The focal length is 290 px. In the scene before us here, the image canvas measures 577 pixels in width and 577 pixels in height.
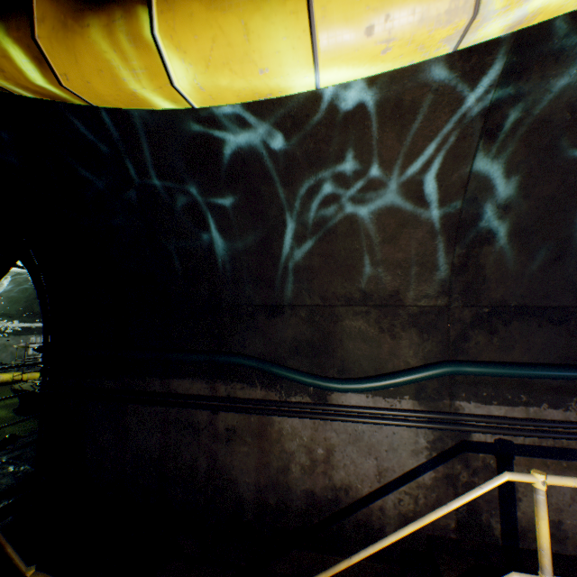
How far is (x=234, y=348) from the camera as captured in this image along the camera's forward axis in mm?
3424

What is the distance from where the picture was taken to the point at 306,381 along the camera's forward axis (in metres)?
3.08

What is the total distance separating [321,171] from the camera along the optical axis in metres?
2.61

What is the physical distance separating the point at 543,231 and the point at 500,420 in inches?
70.9

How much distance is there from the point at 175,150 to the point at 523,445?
430cm

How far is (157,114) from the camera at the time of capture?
2.38m

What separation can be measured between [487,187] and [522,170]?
26 centimetres

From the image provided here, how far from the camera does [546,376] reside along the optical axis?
8.79 ft

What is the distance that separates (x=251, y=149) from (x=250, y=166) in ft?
0.52

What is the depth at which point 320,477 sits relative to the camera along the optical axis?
10.2ft

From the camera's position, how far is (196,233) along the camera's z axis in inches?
126

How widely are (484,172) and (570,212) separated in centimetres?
85

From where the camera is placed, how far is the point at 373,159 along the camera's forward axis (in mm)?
2467

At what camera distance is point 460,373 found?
9.30 feet

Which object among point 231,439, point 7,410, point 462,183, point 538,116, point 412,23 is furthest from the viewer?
point 7,410

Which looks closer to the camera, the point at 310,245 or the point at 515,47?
the point at 515,47

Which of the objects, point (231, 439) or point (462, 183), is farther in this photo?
point (231, 439)

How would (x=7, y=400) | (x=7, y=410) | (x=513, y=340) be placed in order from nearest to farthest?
(x=513, y=340), (x=7, y=410), (x=7, y=400)

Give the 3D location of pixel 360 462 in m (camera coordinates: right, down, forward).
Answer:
(0.76, 1.84, 3.04)

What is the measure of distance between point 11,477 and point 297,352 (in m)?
4.10

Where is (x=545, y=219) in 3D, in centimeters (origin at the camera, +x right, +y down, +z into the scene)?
(227, -61, 255)

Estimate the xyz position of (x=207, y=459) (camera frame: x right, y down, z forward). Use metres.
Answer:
(-0.94, 2.00, 3.37)

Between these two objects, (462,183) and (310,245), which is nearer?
(462,183)
